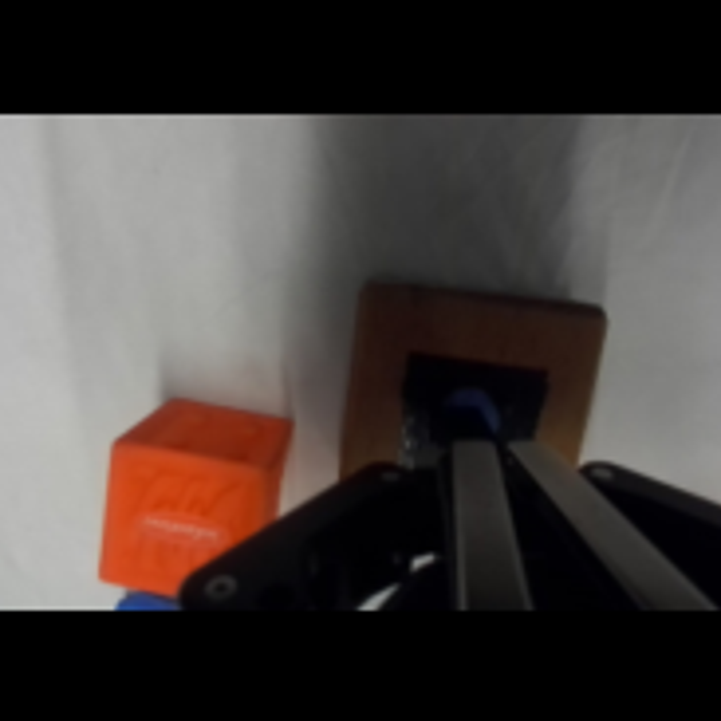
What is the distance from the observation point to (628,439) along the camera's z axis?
0.22 m

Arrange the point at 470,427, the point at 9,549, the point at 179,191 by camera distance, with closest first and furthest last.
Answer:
1. the point at 470,427
2. the point at 179,191
3. the point at 9,549

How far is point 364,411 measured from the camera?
0.584ft

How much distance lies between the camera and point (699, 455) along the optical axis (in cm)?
21.7

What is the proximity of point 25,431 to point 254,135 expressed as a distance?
0.17m

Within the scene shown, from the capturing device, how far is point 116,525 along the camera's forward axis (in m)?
0.17

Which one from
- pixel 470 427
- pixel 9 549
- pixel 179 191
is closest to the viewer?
pixel 470 427

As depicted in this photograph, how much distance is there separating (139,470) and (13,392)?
0.310ft

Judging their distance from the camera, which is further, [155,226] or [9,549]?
[9,549]

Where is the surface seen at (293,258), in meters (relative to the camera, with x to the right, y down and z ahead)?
(-0.028, -0.043, 0.203)

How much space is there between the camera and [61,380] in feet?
0.70

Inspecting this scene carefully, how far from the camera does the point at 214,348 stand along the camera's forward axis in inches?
8.29

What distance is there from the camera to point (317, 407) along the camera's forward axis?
215mm

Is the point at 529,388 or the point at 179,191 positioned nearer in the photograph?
the point at 529,388

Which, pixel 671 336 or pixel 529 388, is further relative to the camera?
pixel 671 336

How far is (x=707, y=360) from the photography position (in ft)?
0.68

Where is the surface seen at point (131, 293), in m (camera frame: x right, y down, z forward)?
(-0.098, -0.029, 0.207)

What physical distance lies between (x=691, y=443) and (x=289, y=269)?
19.8 centimetres

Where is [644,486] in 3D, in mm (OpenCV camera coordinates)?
(61, 27, 101)

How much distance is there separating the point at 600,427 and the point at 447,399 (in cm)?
8.9

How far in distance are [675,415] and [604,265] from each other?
77 mm

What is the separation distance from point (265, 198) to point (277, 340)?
59mm

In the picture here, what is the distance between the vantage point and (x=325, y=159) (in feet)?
0.64
